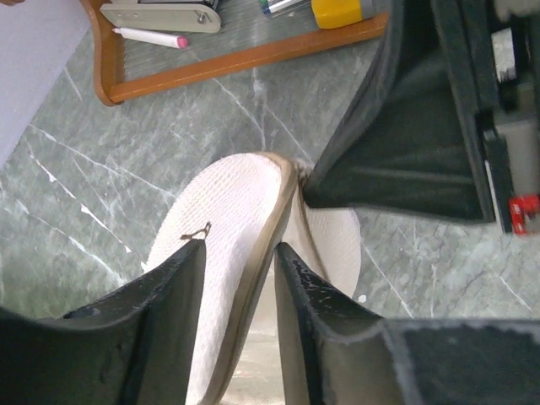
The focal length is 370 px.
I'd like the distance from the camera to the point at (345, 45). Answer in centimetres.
~36.7 cm
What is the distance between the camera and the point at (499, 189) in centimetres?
~11.1 cm
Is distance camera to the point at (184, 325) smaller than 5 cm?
No
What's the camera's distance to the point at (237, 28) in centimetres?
~40.3 cm
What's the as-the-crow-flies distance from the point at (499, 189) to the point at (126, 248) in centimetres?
~38.2 cm
